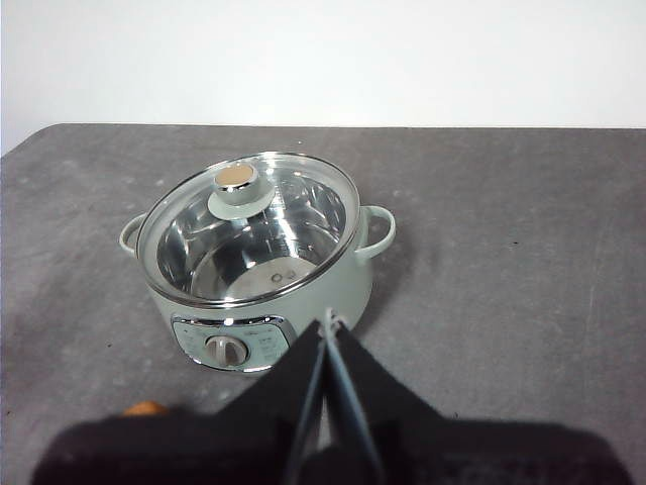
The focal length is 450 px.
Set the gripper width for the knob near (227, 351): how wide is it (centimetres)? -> 3.8
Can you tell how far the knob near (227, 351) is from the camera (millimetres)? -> 424
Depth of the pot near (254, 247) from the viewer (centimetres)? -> 59.0
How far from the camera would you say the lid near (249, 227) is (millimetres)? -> 566
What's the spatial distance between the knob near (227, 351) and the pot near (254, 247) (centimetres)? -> 19.1
